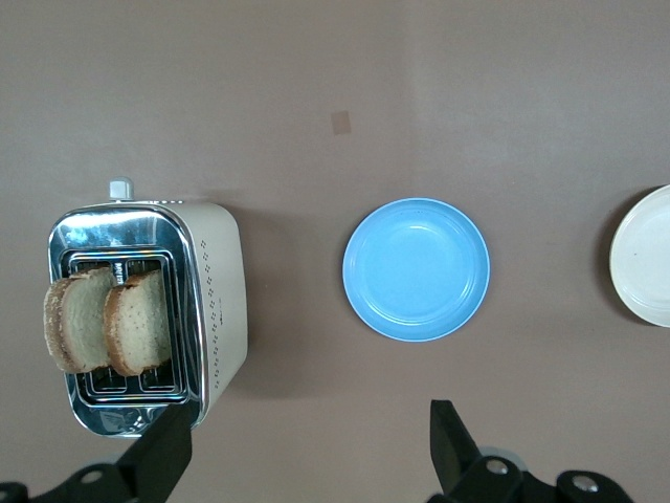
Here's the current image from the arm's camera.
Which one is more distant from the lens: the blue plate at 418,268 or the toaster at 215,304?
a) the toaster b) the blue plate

b)

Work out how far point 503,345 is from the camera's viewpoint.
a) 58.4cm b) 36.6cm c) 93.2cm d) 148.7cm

a)

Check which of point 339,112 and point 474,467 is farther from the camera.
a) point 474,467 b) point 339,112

b)

